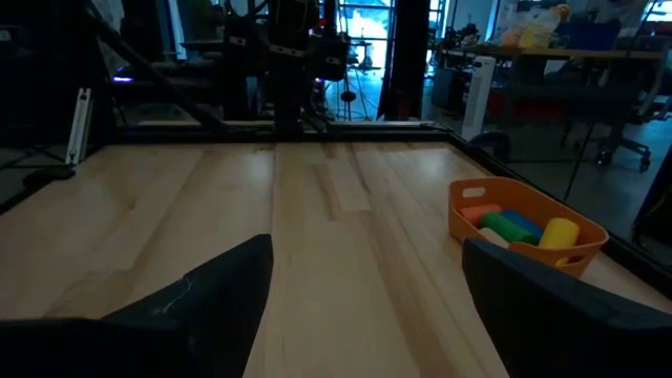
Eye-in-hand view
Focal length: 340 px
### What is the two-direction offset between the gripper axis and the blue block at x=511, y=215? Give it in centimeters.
It's 19.6 cm right and 11.5 cm down in the gripper's frame.

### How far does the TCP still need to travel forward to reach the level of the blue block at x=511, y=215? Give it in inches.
Something like 10.9 in.

